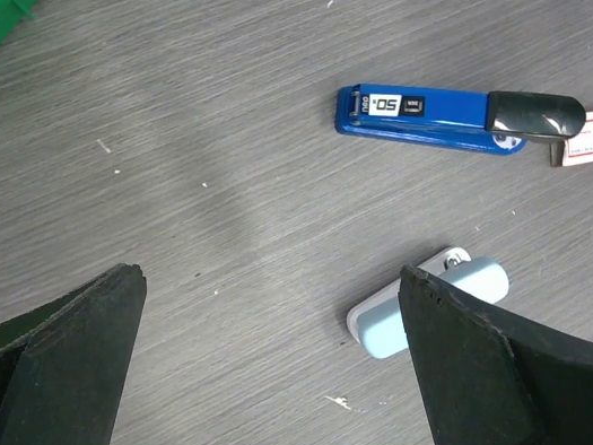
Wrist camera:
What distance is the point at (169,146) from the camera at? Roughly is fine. roughly 28 cm
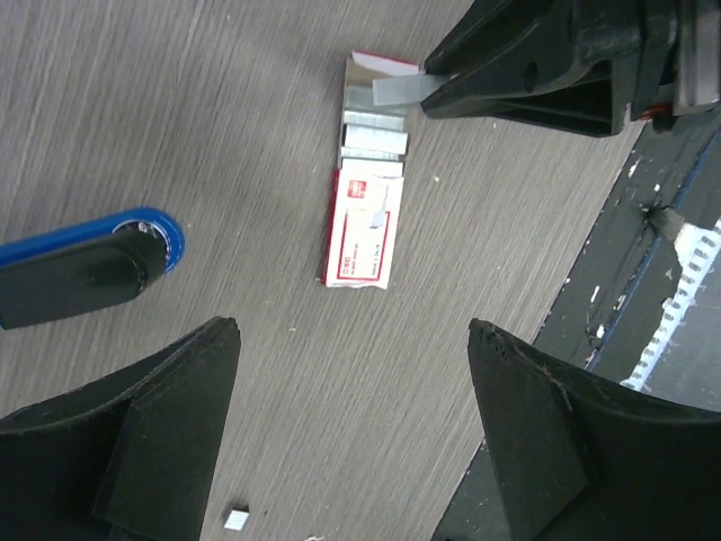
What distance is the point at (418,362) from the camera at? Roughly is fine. roughly 30 cm
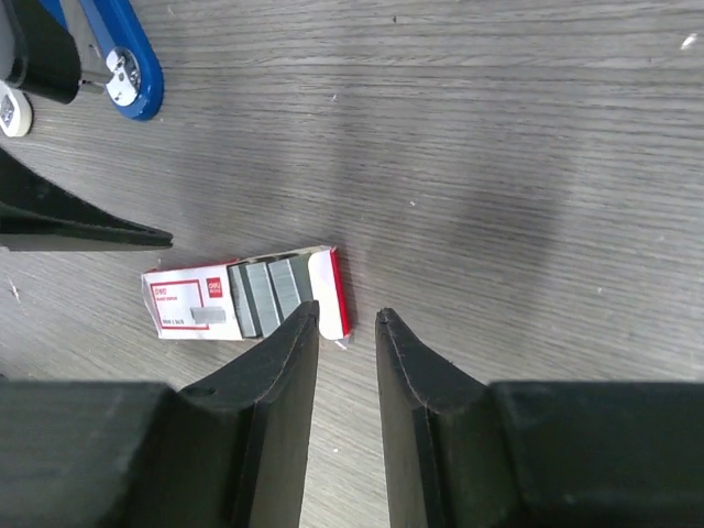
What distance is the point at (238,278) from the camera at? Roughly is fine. roughly 21 cm
